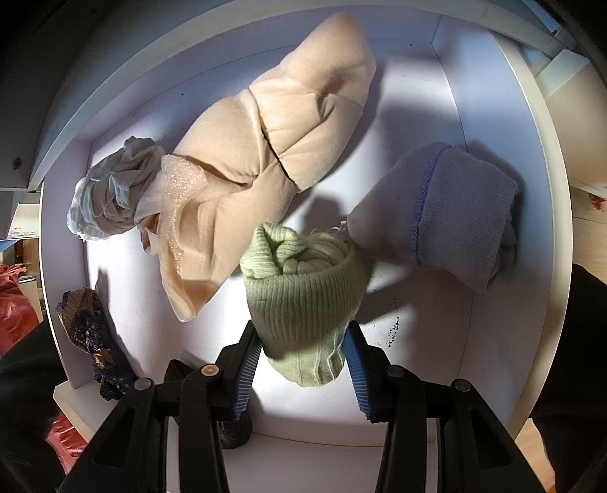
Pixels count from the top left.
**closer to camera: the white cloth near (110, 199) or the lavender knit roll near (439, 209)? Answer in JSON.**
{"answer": "lavender knit roll"}

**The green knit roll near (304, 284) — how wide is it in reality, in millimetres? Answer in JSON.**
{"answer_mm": 48}

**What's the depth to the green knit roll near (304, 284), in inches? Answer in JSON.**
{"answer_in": 3.5}

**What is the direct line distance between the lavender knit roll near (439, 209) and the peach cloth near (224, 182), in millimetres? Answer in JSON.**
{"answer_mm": 98}

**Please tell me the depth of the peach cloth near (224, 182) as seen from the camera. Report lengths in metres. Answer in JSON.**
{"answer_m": 0.099}

